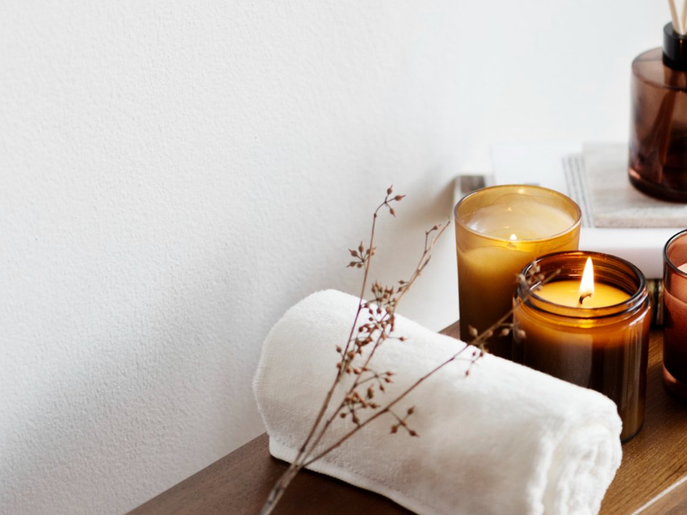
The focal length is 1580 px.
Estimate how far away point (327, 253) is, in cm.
101.8
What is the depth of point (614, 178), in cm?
103.1
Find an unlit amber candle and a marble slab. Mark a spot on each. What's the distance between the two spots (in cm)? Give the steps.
Unlit amber candle: at (506, 248), depth ≈ 89.7 cm
Marble slab: at (660, 212), depth ≈ 99.0 cm
Offset across the image ≈ 10.2 cm
Depth offset = 99.0 - 89.7 = 9.3 cm
Straight-line distance = sqrt(offset across the image^2 + depth offset^2) = sqrt(10.2^2 + 9.3^2) = 13.8 cm
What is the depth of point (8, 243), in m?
0.842
